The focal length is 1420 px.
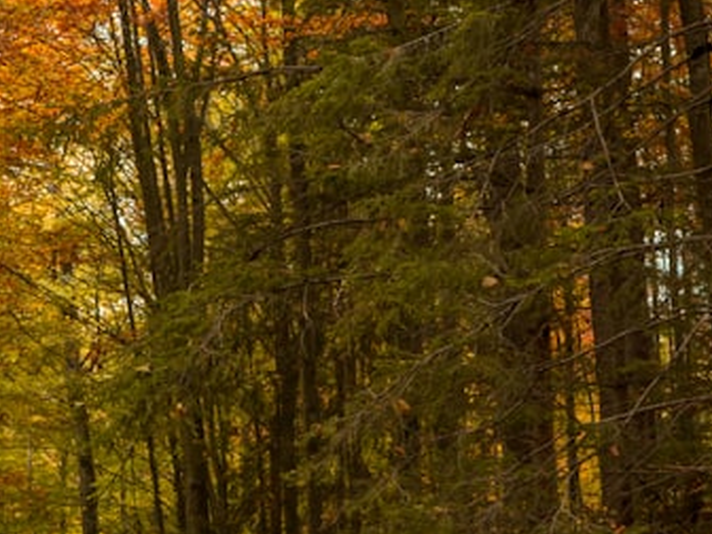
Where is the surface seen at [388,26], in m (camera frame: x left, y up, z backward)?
(-0.29, 2.32, -14.28)

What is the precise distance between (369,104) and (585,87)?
6.03 ft

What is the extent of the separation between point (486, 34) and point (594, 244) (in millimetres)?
1655

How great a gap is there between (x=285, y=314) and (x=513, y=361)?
125 inches

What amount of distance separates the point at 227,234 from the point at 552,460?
6214mm

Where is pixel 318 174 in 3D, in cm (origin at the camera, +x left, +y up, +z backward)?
(34, 78, -1244)

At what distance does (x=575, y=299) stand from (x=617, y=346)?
1984 millimetres

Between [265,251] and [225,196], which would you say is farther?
[225,196]

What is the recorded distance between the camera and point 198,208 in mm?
19939

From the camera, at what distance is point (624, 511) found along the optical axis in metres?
11.3

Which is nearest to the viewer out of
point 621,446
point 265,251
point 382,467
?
point 621,446

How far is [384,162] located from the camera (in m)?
10.4

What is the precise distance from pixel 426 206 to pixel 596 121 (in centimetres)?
143

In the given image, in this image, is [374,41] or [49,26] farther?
[49,26]

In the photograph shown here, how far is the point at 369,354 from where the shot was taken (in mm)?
16463

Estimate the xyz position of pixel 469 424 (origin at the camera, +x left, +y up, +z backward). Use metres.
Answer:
(-0.84, -1.20, -10.86)

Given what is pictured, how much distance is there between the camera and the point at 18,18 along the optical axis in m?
17.4

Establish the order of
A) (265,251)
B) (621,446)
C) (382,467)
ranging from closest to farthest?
(621,446) < (265,251) < (382,467)

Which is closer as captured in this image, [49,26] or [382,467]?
[382,467]

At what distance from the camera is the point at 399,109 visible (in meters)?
11.1

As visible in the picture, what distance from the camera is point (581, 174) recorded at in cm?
1063

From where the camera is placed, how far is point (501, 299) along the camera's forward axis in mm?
9792

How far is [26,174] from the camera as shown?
20747 millimetres
